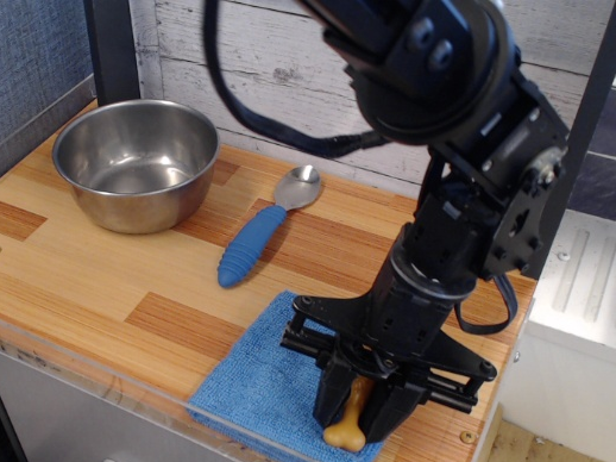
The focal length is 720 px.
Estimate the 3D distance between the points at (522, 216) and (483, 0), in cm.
10.4
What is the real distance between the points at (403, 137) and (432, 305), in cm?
11.9
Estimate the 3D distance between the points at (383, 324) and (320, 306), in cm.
3.4
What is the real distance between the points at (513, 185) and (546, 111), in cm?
3.2
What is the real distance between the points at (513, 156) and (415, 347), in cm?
11.3
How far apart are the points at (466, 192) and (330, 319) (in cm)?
8.7
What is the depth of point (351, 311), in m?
0.360
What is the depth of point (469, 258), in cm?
30.7
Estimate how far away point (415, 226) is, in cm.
31.7
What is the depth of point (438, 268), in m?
0.311
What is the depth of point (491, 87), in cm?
21.1
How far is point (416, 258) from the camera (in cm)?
32.0
